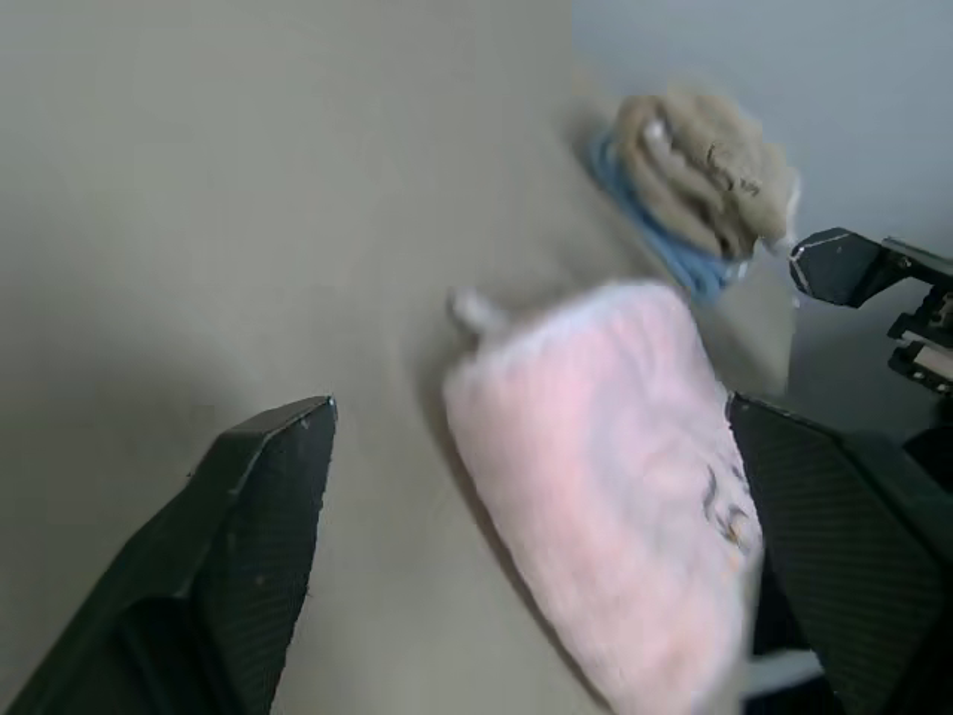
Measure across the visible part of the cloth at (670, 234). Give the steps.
True size ≈ 14.3 cm
Edges: (589, 151), (723, 289)
Size in the image = √((723 - 589)² + (289 - 151)²) = 192 px
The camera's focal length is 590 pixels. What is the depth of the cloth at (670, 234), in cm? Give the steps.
Distance = focal length × true size / size in the image = 590 × 14.3 / 192 = 43.9 cm
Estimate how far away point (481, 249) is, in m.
0.262
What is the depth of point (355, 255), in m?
0.206
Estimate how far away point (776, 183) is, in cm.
40.8
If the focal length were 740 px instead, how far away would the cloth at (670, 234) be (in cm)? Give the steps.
Distance = focal length × true size / size in the image = 740 × 14.3 / 192 = 55.1 cm
